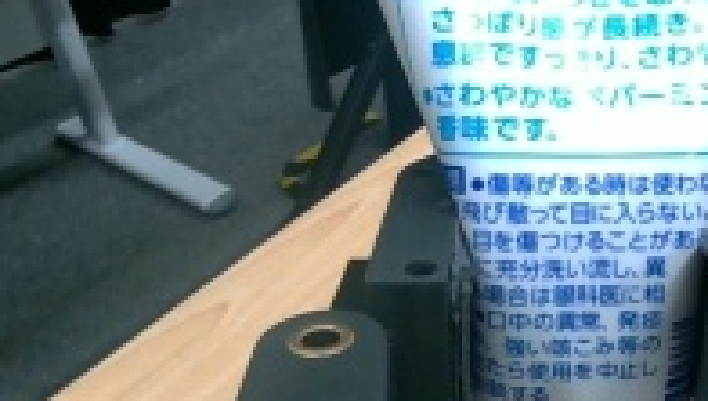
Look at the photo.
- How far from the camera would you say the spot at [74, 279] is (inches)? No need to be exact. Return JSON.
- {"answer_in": 56}
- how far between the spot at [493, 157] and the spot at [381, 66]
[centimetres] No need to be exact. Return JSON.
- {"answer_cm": 131}
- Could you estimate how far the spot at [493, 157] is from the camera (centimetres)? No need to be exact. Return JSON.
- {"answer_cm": 9}
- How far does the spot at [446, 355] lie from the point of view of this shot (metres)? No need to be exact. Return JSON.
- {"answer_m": 0.08}
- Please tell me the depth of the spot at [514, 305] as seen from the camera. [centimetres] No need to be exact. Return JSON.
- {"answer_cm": 9}
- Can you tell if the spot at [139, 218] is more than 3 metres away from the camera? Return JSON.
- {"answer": false}
